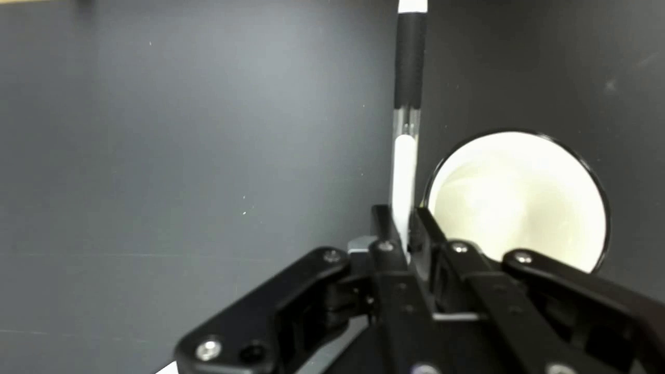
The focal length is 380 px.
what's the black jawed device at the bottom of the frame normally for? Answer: gripping and holding objects
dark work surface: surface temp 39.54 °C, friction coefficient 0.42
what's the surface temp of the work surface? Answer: The work surface is at 39.54 °C.
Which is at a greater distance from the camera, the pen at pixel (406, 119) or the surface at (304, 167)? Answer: That's the surface at (304, 167).
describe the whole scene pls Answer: A black robotic gripper reaches in from the bottom of the view over a dark grey surface. A slim black and white pen-like object is at its fingertips, and a white round container with a dark rim sits to the right. The left side of the surface is mostly empty.
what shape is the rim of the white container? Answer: round, circular
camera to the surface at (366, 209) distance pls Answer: The surface at (366, 209) sits about 29.7 cm away.
